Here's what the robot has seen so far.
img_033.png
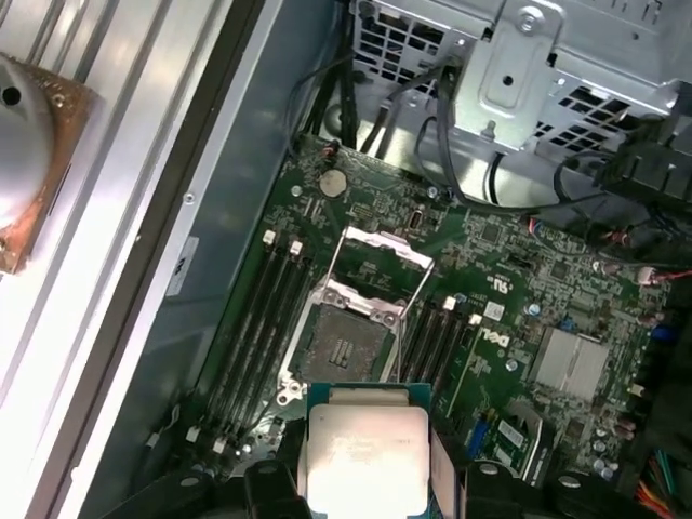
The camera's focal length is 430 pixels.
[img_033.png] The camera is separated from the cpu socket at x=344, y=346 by 31.3 cm.
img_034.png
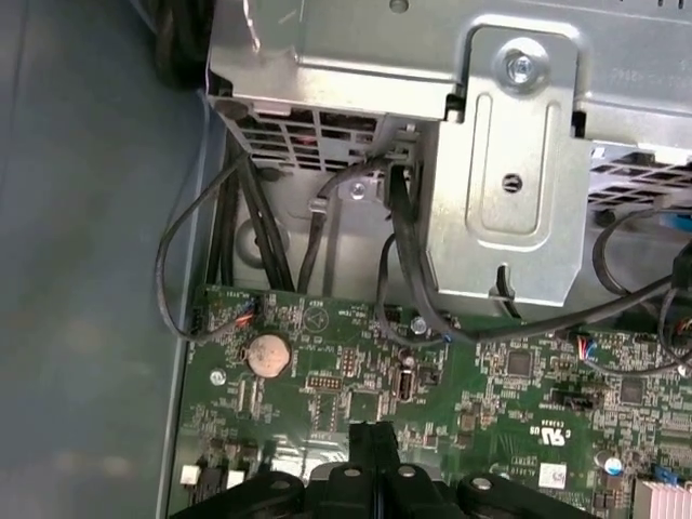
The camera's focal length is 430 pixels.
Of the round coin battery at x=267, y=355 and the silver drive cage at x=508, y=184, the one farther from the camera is the round coin battery.
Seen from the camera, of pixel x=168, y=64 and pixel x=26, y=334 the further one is pixel x=168, y=64.
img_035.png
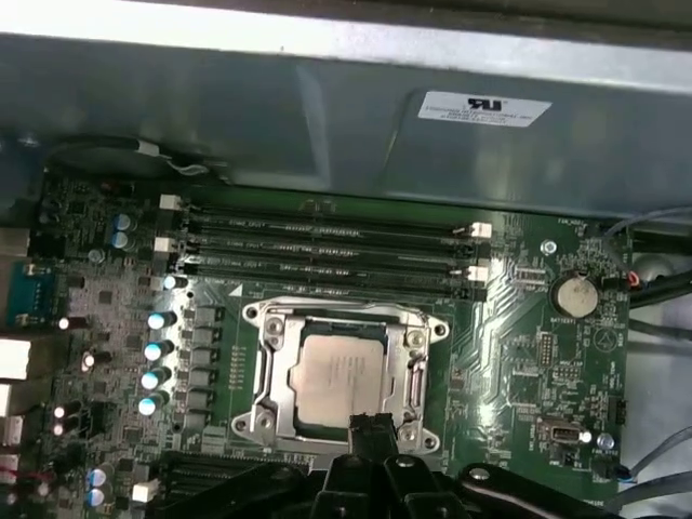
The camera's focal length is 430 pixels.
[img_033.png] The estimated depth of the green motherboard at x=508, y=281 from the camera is 31.9 cm.
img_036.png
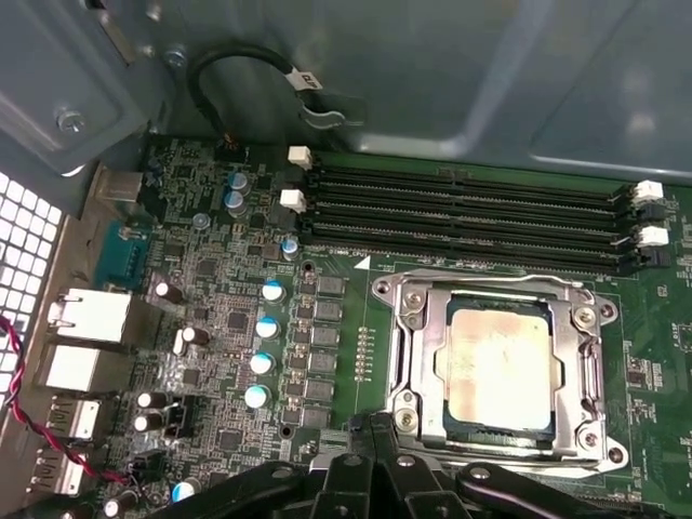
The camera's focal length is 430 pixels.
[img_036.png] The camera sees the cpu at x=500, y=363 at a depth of 16.4 cm.
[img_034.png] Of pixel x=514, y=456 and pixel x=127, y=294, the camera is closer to pixel x=127, y=294.
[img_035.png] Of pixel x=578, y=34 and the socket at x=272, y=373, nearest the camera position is pixel x=578, y=34.
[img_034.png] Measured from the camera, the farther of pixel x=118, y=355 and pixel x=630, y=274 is pixel x=630, y=274.
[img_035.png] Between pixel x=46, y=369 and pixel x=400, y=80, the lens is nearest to pixel x=400, y=80.
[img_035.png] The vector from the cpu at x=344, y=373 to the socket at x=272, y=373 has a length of 3.5 cm.
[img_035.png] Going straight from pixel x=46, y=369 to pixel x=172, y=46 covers 19.0 cm.
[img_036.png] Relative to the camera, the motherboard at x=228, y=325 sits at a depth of 17.6 cm.
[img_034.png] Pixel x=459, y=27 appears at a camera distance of 13.2 cm.
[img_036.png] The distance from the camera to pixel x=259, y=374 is 16.9 cm.
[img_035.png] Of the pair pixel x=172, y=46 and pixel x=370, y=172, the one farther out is pixel x=370, y=172.
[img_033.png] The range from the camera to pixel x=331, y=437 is 15.1 cm.
